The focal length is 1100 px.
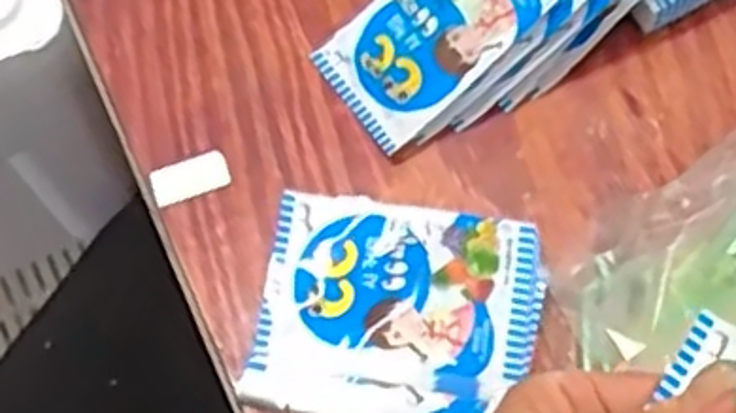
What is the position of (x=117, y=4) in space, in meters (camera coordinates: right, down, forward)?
(-0.115, -0.093, 0.517)

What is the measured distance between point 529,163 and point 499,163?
13 millimetres

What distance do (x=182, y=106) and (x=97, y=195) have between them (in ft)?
0.542

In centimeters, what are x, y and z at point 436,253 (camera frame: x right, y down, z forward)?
(2.8, 1.9, 43.8)

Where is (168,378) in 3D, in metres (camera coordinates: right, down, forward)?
(-0.107, 0.093, 0.603)

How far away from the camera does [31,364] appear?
612mm

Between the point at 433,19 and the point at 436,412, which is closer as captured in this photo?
the point at 436,412

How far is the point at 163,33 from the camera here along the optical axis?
51.1 centimetres

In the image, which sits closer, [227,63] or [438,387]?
[438,387]

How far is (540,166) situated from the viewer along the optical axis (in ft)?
1.547

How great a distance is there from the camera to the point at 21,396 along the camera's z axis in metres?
0.606

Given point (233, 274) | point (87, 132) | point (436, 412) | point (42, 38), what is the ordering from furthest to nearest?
point (87, 132), point (42, 38), point (233, 274), point (436, 412)

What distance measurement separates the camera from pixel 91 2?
52.1cm

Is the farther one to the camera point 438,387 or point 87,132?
point 87,132

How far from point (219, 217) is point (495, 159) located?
121 millimetres

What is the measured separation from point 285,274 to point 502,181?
10.2 centimetres

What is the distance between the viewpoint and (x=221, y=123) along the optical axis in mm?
490

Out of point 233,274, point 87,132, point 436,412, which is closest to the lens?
point 436,412

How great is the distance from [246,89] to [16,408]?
0.236 metres

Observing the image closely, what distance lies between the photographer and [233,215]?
47.5 cm

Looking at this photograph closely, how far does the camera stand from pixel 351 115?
0.487 metres

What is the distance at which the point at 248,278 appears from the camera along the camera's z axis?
1.516ft

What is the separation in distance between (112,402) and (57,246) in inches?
4.36
